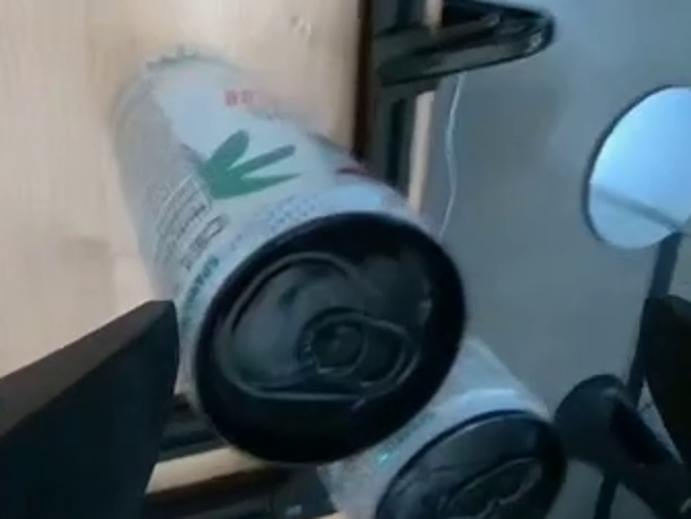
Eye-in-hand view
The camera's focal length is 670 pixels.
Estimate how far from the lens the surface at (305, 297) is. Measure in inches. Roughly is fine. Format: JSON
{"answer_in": 5}
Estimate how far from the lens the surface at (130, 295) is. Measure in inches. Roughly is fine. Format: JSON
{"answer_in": 11}
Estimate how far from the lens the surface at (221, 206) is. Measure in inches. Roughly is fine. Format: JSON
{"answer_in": 5}
